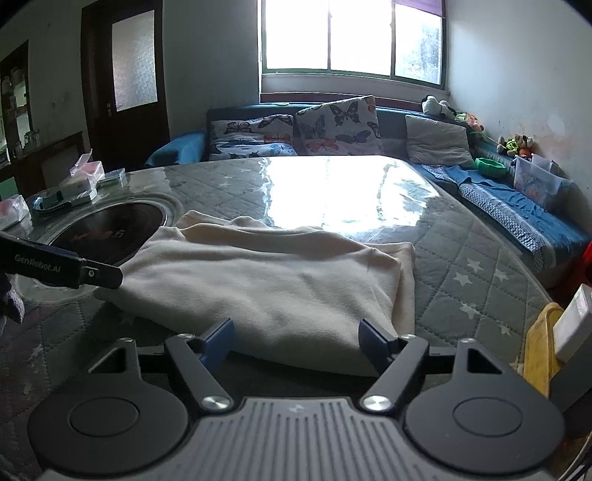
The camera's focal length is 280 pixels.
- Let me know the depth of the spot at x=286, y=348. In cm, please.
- Somewhere near 16.9 cm.
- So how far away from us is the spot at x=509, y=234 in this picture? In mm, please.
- About 1117 mm from the camera.
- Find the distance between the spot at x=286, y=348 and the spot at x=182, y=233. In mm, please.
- I get 199 mm.
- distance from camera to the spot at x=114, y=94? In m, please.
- About 1.895 m from the camera.
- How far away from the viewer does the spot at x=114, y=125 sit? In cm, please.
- I'd say 202.0 cm.
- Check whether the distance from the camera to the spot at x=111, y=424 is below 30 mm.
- No
